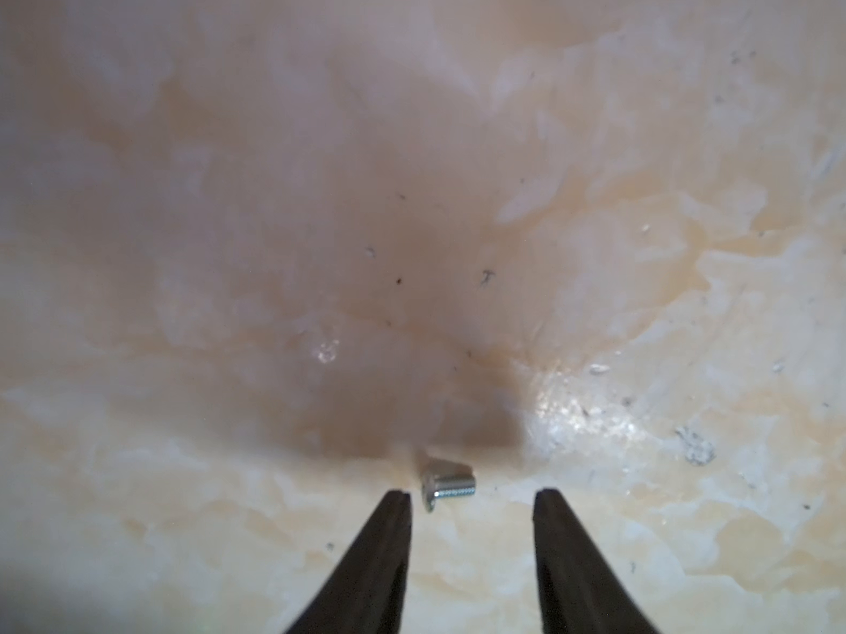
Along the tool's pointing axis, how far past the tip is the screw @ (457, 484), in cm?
1.4
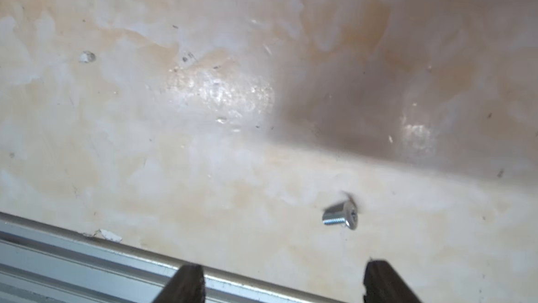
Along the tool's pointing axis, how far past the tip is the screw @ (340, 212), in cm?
5.0
